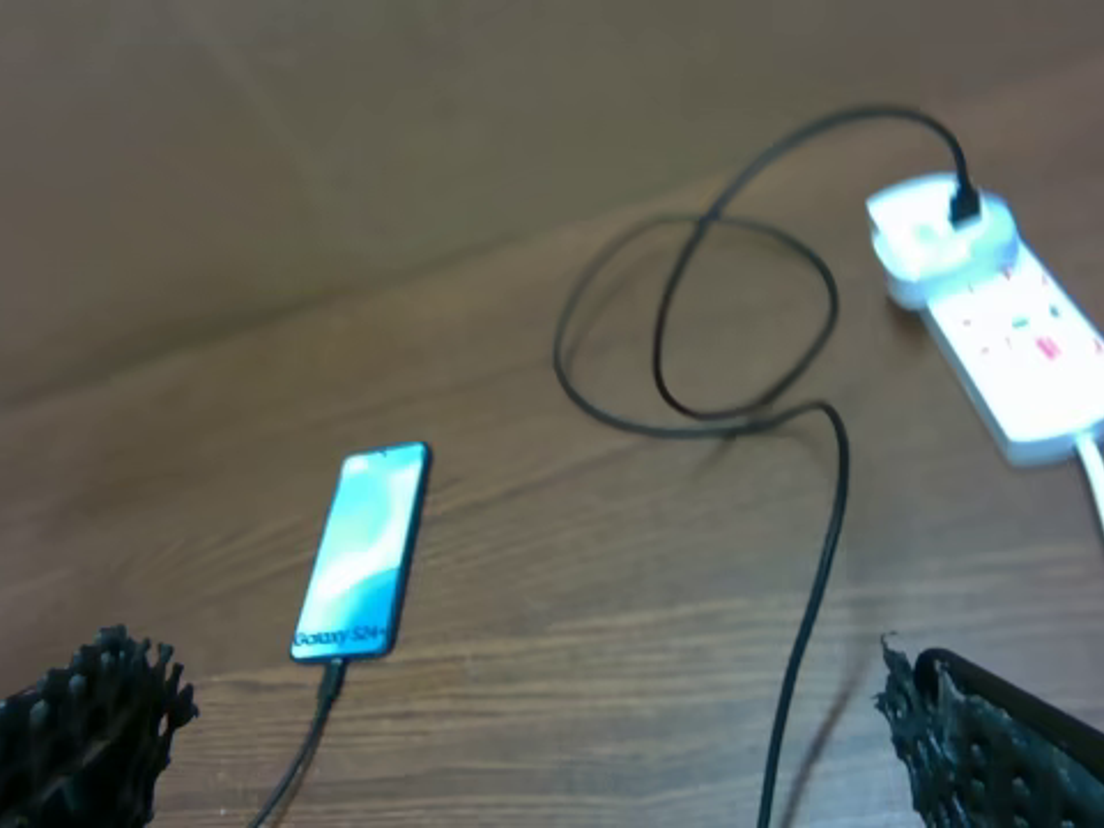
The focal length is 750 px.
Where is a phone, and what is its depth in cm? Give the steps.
Location: (359, 571)
Endpoints: (338, 659), (391, 447)
Span in the image = √((391 - 338)² + (659 - 447)²) = 219 px
Real span ≈ 15.5 cm
Depth = focal length × real span / span in the image = 750 × 15.5 / 219 = 53.1 cm
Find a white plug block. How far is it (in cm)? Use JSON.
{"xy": [1054, 392], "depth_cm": 36.0}
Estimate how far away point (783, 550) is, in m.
0.393
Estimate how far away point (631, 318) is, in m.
0.547
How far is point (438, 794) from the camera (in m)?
0.387
